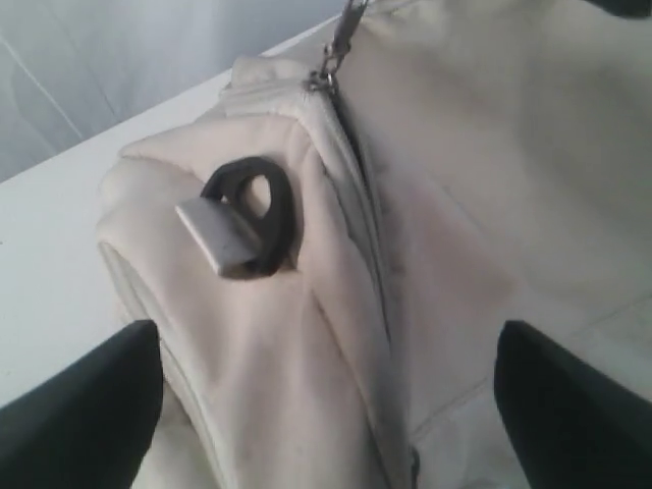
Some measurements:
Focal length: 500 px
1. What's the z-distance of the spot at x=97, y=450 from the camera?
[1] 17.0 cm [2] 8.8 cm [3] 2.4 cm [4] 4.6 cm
[2]
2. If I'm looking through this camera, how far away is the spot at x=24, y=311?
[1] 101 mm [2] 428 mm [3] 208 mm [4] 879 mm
[2]
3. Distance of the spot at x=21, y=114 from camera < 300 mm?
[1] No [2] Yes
[1]
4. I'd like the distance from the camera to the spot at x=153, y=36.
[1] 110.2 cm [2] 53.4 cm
[2]
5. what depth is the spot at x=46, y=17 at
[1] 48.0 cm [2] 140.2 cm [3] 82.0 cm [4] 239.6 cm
[1]
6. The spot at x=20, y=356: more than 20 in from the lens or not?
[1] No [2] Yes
[1]
